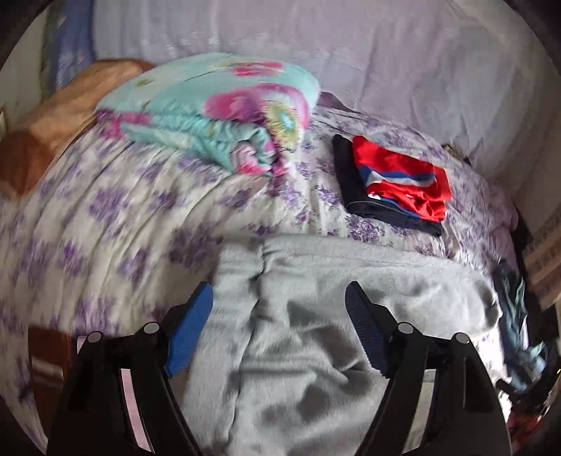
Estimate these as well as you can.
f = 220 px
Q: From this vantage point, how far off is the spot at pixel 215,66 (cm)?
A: approximately 37.5 centimeters
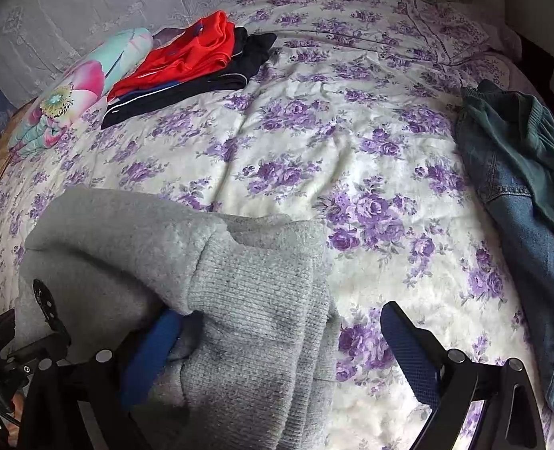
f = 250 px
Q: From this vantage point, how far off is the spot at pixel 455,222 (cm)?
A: approximately 16.3 centimeters
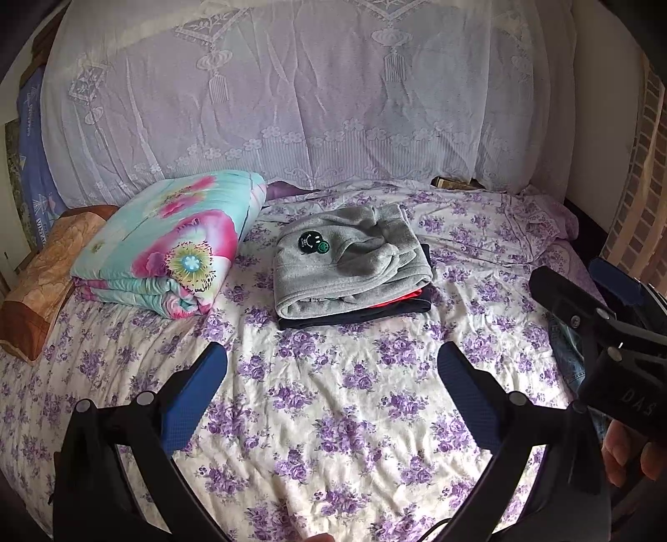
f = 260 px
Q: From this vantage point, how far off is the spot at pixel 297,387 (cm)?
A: approximately 33.9 centimeters
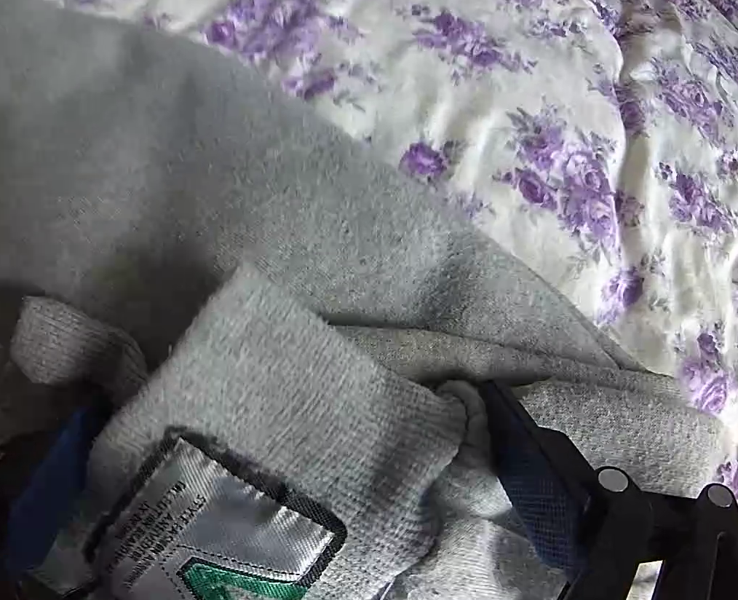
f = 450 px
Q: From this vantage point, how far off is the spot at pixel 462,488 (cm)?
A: approximately 10.0 centimeters
